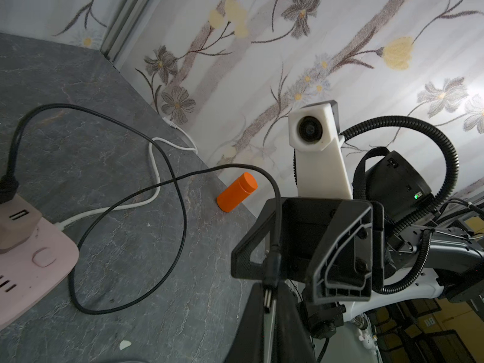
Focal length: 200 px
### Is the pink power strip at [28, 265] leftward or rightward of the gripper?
Left.

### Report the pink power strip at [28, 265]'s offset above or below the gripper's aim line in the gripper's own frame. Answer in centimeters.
7.7 centimeters down.

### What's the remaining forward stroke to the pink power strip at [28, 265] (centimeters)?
~8.4 centimeters.

